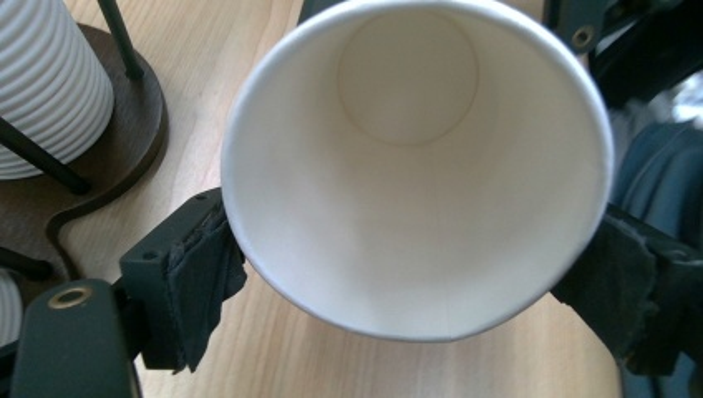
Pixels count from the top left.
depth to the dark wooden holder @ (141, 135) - 17 centimeters
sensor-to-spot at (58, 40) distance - 13 centimeters
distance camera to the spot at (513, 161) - 8 centimeters
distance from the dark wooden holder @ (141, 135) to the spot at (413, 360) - 17 centimeters
